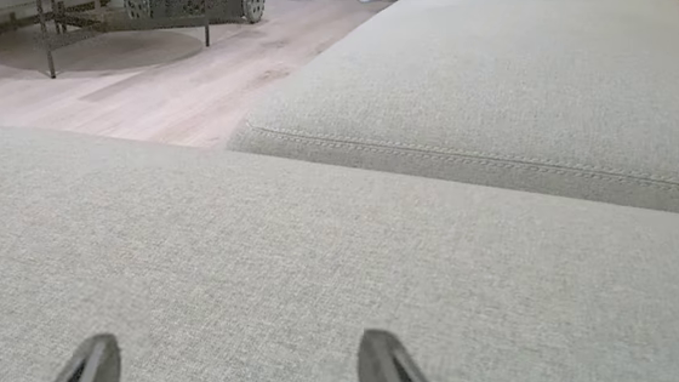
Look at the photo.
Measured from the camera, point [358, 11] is 299.2 cm away.
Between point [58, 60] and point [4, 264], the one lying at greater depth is point [58, 60].
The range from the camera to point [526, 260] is 26.6 cm.
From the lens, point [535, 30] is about 77.6 cm away.
